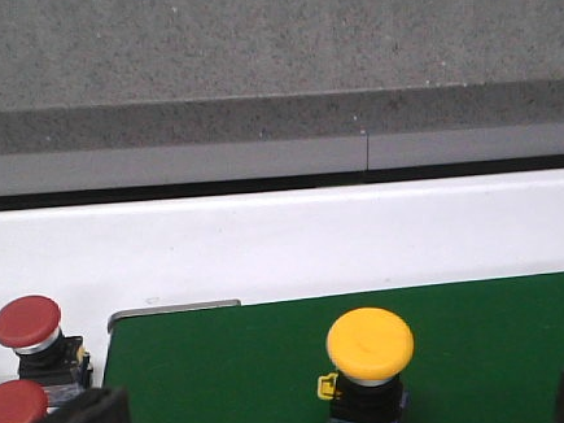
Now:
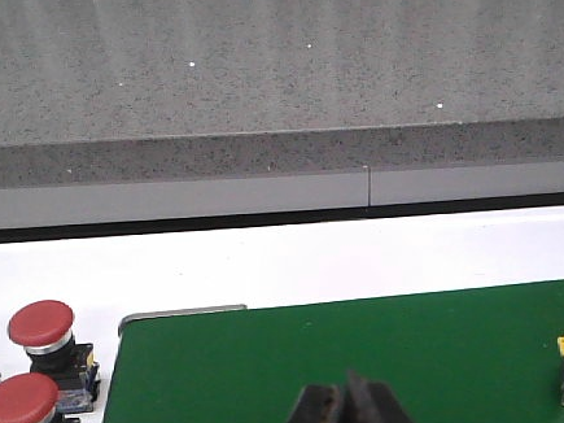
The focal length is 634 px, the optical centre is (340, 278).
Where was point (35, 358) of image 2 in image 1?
[24, 357]
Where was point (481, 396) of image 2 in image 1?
[482, 404]
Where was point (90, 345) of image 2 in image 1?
[79, 338]
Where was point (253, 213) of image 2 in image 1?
[245, 178]
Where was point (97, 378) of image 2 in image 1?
[90, 367]
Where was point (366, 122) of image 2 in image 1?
[364, 84]
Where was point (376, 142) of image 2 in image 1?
[375, 105]
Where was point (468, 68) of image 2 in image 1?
[475, 15]
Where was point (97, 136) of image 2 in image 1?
[75, 102]
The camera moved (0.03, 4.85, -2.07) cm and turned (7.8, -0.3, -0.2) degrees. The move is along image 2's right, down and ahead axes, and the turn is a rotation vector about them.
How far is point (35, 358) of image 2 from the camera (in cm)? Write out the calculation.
In image 1: (24, 357)
Lens distortion: small
With the camera's turn undone = (24, 357) rotated by (-7.8, 0.3, 0.2) degrees = (19, 445)
Disparity in y = 445 - 358 = 87 px
Pixels from centre = 445 - 278 = 167 px
Depth = (focal length * move down - pixels from centre * move ahead) / disparity = (634 * 4.85 - 167 * (-2.07)) / 87 = (3074.9 - (-345.69)) / 87 = 3420.59 / 87 = 39.3 cm
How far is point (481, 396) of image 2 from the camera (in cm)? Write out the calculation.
In image 1: (482, 404)
Lens distortion: small
With the camera's turn undone = (482, 404) rotated by (-7.8, 0.3, 0.2) degrees = (490, 498)
Disparity in y = 498 - 396 = 102 px
Pixels from centre = 498 - 278 = 220 px
Depth = (focal length * move down - pixels from centre * move ahead) / disparity = (634 * 4.85 - 220 * (-2.07)) / 102 = (3074.9 - (-455.4)) / 102 = 3530.3 / 102 = 34.6 cm
